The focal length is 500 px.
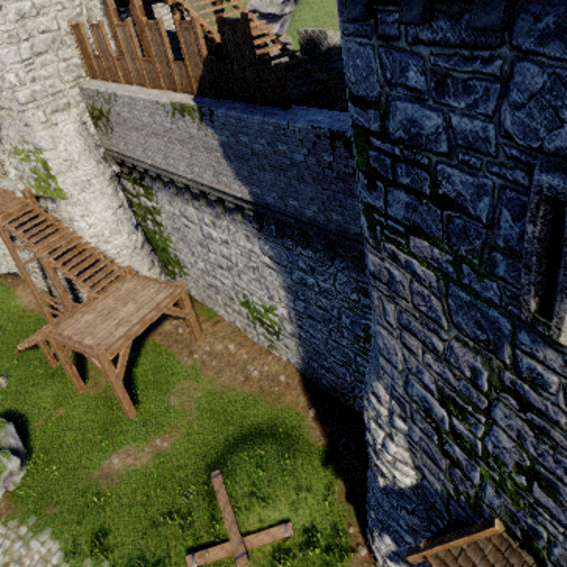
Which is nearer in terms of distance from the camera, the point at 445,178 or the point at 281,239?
the point at 445,178

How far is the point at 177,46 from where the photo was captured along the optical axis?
2046 cm

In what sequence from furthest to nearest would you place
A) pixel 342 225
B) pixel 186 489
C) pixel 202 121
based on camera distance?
1. pixel 186 489
2. pixel 202 121
3. pixel 342 225

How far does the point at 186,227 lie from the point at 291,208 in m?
8.08

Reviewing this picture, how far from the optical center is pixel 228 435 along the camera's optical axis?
17.5 metres

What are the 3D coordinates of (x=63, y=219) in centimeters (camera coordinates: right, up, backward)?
(-935, 280, -2107)

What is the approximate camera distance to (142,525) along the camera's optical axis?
51.5 feet

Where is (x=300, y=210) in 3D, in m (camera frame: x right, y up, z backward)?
(0.43, 1.90, -12.46)

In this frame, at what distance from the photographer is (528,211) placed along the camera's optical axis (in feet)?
15.3

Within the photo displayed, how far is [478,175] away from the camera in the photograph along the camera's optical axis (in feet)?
17.3

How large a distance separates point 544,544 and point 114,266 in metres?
17.4

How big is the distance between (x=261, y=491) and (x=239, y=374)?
5078 millimetres

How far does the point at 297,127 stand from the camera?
10.9 m

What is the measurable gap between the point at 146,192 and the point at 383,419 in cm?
1471

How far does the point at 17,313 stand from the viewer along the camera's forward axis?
25.3 meters

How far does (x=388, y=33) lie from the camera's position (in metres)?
5.53

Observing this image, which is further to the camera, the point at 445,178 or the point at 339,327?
the point at 339,327

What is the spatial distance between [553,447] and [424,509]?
561 centimetres

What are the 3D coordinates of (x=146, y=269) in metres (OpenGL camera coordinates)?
(-6.27, 0.74, -22.84)

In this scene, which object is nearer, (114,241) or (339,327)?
(339,327)

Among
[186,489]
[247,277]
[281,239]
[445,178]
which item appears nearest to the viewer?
[445,178]

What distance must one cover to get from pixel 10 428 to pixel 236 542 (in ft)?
31.7

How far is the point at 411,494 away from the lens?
1101 centimetres
